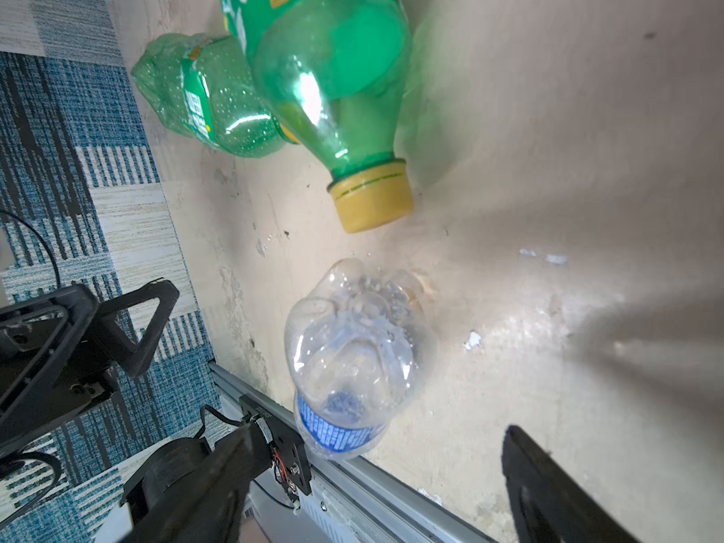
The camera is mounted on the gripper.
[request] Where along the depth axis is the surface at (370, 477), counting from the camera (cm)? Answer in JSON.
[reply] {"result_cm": 25.3}
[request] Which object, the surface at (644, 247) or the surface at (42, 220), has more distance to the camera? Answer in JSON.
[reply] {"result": "surface at (42, 220)"}
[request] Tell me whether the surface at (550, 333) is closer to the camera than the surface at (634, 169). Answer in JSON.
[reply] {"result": false}
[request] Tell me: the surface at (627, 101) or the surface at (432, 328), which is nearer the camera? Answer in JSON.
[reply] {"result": "surface at (627, 101)"}
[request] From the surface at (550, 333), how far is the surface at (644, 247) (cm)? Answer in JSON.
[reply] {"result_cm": 4.1}
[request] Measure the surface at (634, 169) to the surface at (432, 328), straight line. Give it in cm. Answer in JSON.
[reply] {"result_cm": 10.2}
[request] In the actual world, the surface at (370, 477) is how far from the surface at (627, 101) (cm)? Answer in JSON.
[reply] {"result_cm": 27.4}
